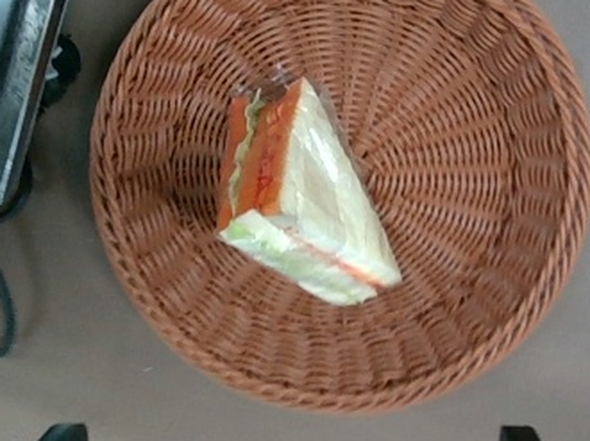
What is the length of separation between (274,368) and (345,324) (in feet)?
0.186

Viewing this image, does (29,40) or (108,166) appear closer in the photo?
(29,40)

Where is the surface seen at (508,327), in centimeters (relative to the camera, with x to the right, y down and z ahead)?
(12.9, 6.5, 40.8)

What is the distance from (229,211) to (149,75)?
0.114m

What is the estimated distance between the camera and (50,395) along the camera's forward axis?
20.33 inches

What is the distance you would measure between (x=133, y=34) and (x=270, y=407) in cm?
27.3

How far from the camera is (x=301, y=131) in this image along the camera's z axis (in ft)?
1.206

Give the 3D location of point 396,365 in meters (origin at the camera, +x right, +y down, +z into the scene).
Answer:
(0.065, 0.093, 0.442)

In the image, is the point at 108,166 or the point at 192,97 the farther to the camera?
the point at 192,97

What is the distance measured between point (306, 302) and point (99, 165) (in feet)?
0.518

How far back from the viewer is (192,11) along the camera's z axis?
39.5 cm

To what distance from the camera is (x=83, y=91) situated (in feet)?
1.503

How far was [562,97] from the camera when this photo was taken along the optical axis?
0.370 meters

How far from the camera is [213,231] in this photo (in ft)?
1.496

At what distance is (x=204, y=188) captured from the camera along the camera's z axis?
17.75 inches

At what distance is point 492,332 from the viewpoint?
1.359 ft

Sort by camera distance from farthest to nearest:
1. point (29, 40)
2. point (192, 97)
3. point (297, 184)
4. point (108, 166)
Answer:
point (192, 97) > point (108, 166) > point (29, 40) > point (297, 184)

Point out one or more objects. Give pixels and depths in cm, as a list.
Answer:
- sandwich (301,197): 34.0 cm
- round reddish-brown basket (488,134): 42.5 cm
